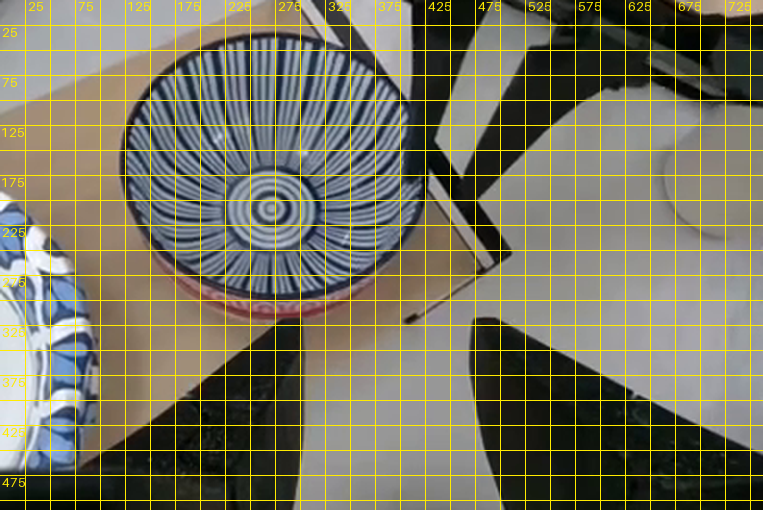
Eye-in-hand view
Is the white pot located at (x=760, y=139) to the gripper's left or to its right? Right.
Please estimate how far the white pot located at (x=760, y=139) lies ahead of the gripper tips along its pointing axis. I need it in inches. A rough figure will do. 13 inches.
